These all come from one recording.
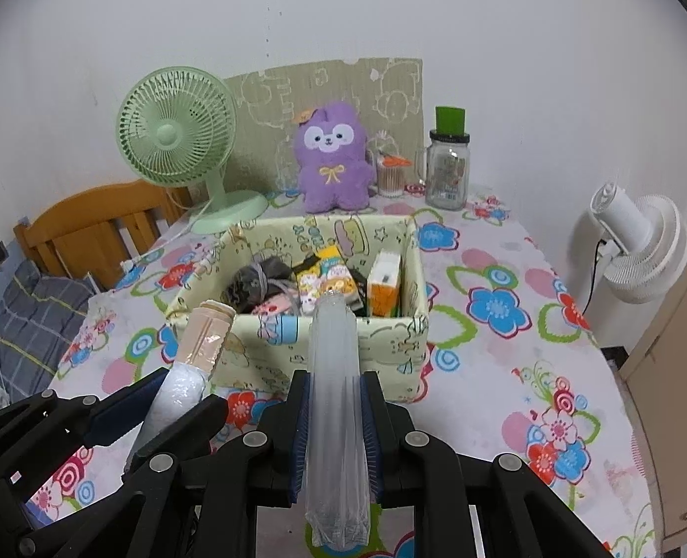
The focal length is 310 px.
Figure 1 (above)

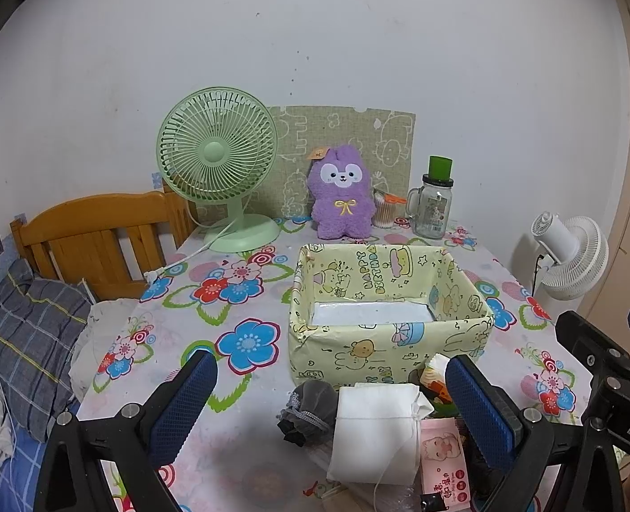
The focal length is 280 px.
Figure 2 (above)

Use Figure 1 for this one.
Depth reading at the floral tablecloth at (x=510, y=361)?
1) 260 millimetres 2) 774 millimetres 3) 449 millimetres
1
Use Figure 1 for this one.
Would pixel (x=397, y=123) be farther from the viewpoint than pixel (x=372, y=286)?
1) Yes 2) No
1
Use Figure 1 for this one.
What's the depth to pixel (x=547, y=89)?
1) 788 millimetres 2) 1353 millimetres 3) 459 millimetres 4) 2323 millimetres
3
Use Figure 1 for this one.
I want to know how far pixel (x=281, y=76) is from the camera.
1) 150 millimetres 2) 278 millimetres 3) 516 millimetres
3
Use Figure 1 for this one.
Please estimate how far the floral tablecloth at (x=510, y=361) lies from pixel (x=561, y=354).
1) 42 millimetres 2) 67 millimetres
2
